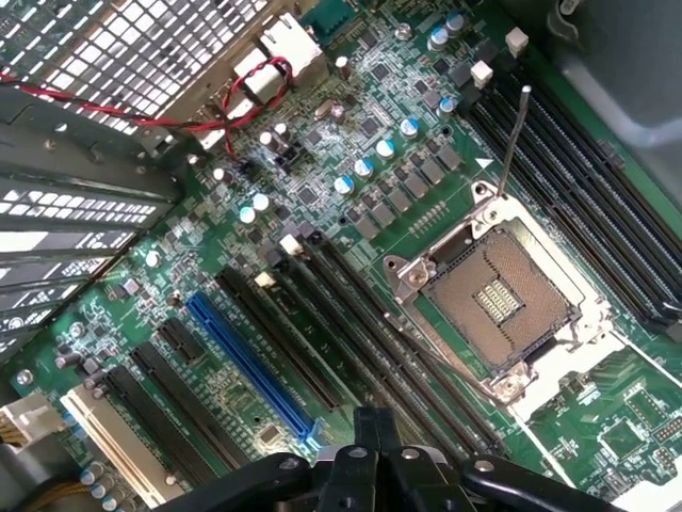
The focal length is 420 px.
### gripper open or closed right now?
The gripper looks closed, with its fingers together.

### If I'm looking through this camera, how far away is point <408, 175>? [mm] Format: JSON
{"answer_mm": 207}

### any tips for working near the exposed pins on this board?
don't touch them, they bend easily

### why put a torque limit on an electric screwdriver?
It stops the screw before the threads strip or the part cracks.

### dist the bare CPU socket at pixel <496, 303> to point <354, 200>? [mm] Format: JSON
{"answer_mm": 87}

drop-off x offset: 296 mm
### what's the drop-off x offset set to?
296 mm

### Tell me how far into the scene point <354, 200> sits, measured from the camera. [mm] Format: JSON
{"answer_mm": 210}

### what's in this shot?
A wrist camera view into a computer case, showing a green motherboard with an empty processor socket, memory slots and expansion slots, with a black gripper at the bottom edge.

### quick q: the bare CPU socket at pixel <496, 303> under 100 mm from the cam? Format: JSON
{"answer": false}

